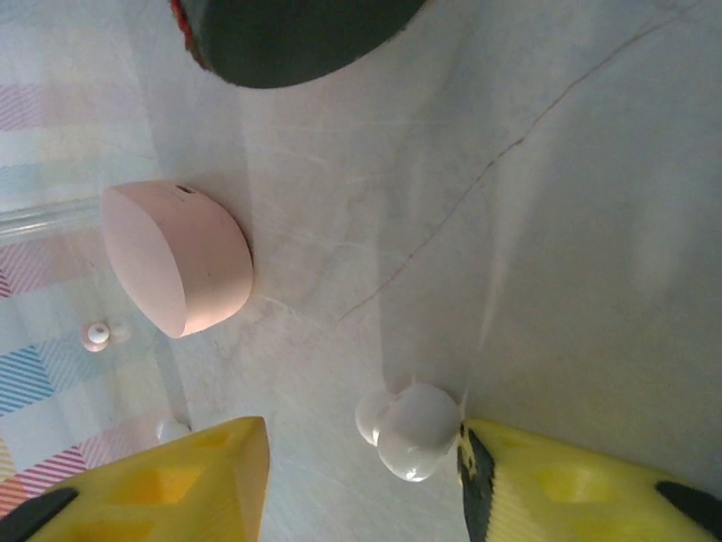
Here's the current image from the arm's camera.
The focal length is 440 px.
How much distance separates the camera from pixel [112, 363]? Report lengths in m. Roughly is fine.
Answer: The depth is 0.31 m.
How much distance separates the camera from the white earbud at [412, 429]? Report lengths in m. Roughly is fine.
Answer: The depth is 0.09 m.
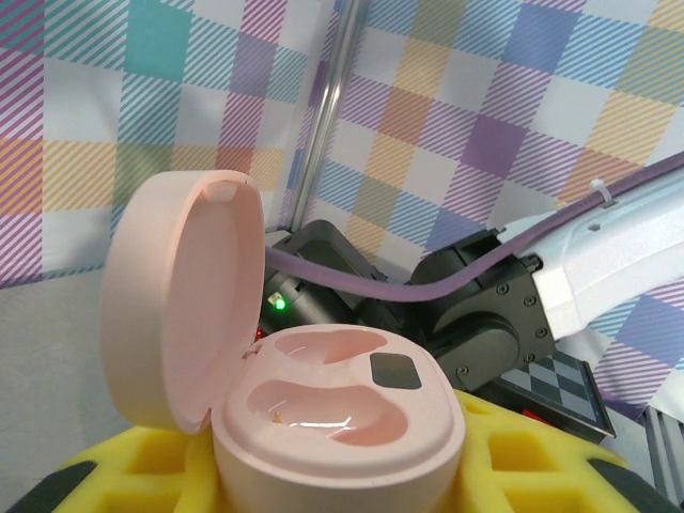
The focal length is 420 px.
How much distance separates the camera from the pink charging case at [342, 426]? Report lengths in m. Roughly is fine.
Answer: The depth is 0.07 m.
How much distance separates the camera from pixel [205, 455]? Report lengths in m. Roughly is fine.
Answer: The depth is 0.06 m.
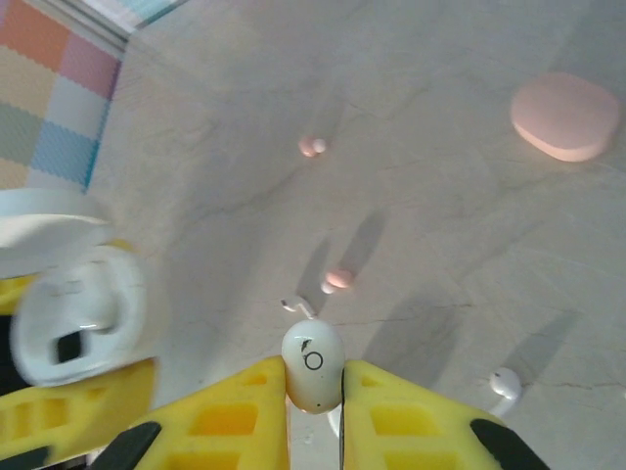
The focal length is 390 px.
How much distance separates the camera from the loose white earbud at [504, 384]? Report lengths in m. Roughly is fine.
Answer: The depth is 0.22 m.
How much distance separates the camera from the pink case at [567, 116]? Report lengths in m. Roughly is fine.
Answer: The depth is 0.22 m.
